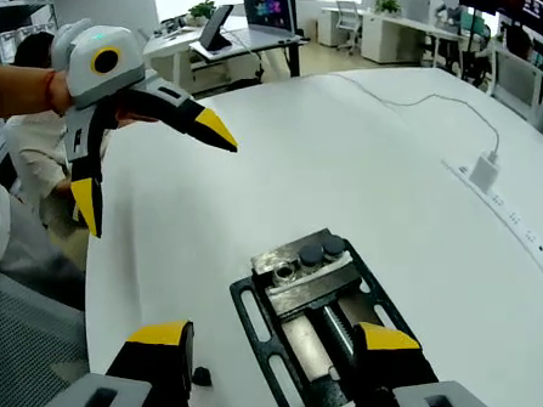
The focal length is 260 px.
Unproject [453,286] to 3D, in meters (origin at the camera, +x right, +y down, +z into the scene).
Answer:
(0.205, 0.093, 0.226)

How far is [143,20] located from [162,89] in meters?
4.09

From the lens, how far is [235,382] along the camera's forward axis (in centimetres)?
18.5

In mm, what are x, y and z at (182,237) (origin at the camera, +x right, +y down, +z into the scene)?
(-109, 42, 302)

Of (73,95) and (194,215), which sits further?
(194,215)

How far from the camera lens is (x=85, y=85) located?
0.543ft

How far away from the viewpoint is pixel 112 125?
0.770ft

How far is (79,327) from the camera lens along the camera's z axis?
21.7cm

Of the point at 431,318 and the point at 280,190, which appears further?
the point at 280,190

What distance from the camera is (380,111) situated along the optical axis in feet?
1.63

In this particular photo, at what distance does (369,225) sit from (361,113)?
296 mm

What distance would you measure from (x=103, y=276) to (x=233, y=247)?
173mm

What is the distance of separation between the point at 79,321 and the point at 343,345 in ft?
0.95

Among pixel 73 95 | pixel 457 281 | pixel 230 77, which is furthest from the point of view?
pixel 230 77

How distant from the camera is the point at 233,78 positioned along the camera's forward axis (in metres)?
2.40

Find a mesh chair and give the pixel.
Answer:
(12, 345)

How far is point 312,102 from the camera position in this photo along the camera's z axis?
0.53 m

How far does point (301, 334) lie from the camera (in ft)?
0.62
